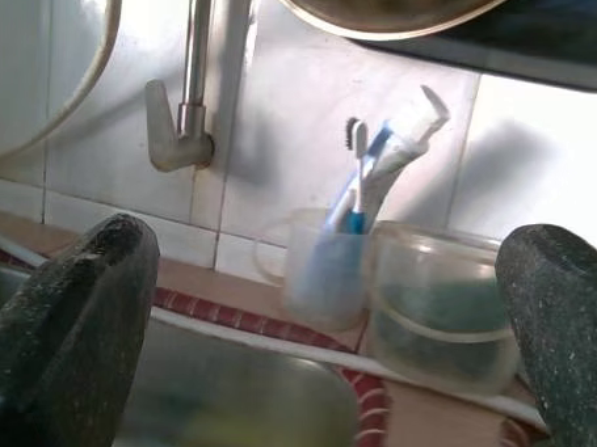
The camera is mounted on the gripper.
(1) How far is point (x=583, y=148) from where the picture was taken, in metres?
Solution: 0.387 metres.
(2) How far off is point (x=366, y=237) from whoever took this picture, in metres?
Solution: 0.376 metres.
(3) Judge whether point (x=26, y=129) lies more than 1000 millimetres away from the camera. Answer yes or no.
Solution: No.
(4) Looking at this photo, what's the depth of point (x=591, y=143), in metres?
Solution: 0.385 metres.
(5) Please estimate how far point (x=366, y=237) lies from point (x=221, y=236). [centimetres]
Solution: 15.3 centimetres.
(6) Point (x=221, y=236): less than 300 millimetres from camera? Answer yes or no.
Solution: No.
